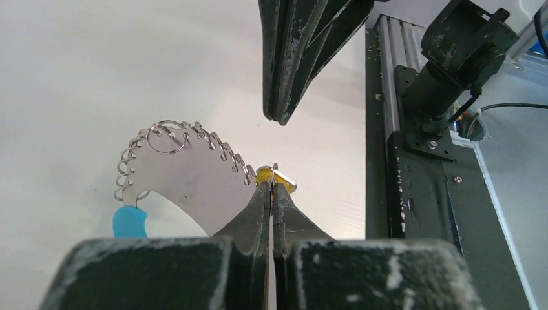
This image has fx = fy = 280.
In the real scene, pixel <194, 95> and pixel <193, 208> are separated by 21.9 cm, point to point.
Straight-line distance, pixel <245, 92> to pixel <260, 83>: 3.1 cm.
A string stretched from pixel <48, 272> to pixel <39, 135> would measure 14.5 cm.
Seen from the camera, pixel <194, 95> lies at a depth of 35.6 cm.
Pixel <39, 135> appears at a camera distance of 27.9 cm.
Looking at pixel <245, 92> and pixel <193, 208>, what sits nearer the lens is pixel <193, 208>.
